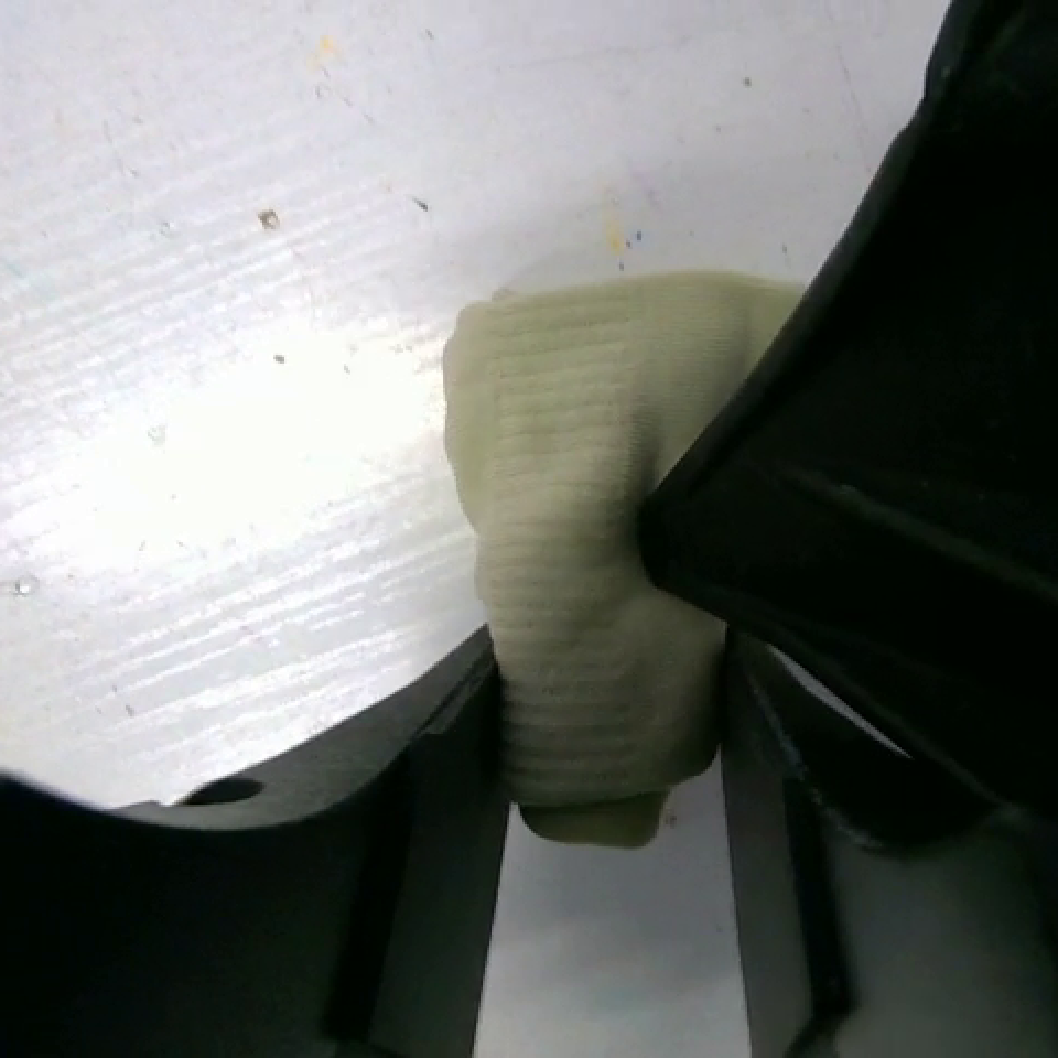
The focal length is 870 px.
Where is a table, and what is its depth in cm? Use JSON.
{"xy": [175, 331], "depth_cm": 14.3}
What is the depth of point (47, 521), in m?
0.145
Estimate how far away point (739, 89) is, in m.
0.147
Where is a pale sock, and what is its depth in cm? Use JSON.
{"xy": [594, 505], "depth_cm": 12.0}
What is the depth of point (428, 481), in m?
0.150
